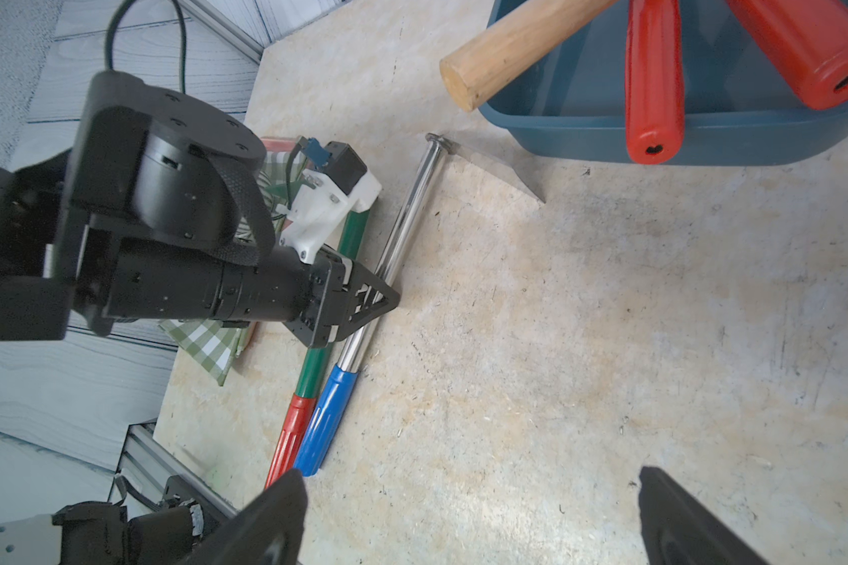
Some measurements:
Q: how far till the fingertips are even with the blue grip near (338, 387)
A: Around 7.7 inches.
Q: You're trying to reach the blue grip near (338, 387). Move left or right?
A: Left.
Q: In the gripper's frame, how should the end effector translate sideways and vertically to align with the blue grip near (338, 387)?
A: Left 5.5 inches / down 6.1 inches.
